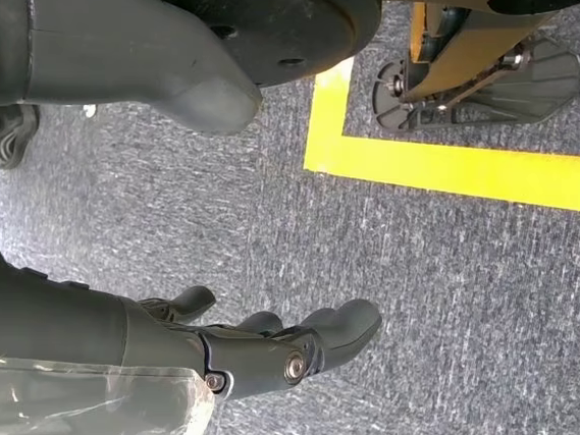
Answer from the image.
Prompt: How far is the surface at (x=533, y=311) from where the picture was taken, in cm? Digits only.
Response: 53.7

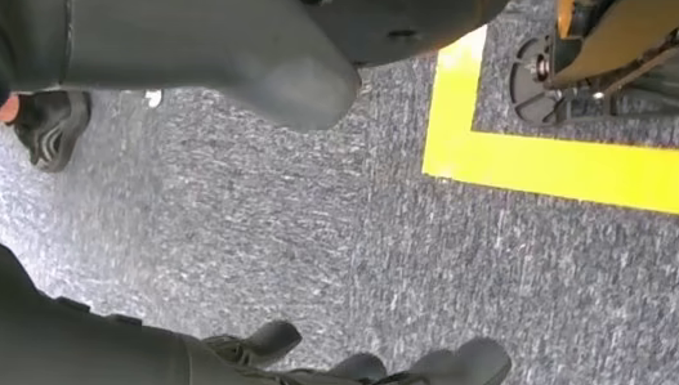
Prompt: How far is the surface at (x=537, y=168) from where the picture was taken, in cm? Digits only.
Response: 60.2

